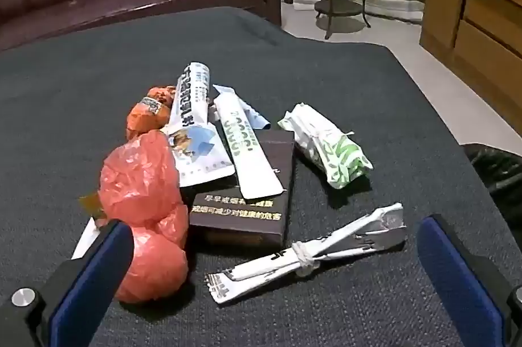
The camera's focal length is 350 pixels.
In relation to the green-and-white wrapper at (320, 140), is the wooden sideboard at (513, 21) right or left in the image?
Right.
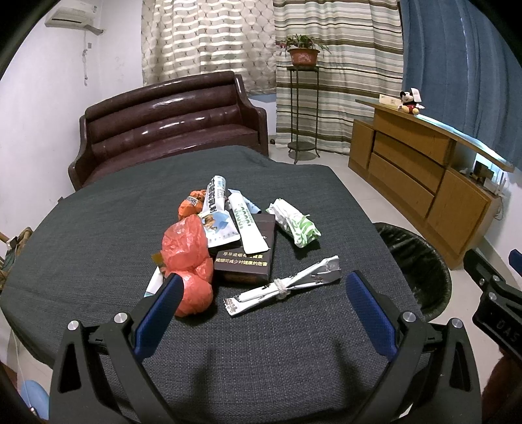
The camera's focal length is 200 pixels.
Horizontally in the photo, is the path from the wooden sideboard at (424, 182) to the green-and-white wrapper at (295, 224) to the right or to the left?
Left.
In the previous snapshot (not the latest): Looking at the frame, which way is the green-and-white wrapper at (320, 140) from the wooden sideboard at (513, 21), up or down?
Down.
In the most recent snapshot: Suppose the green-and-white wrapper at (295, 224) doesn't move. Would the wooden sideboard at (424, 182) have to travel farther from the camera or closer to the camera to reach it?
Closer.
